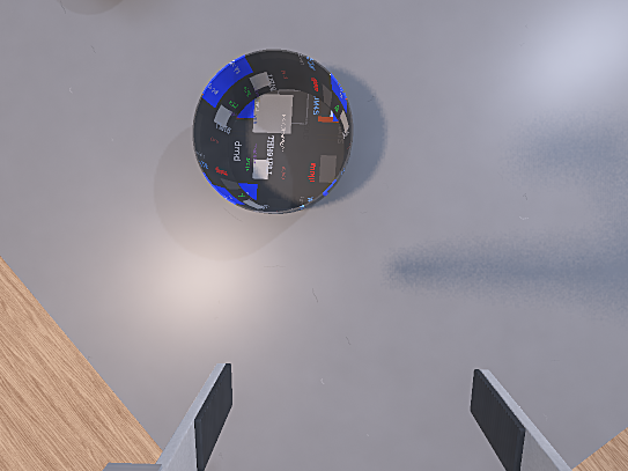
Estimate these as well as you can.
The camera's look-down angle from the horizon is 84 deg.
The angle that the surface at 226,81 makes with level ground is 88 deg.
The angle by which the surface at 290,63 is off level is 87 deg.
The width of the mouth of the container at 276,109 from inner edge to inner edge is 12 centimeters.
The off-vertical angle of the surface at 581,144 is 90 deg.
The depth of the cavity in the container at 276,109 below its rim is 5 centimeters.
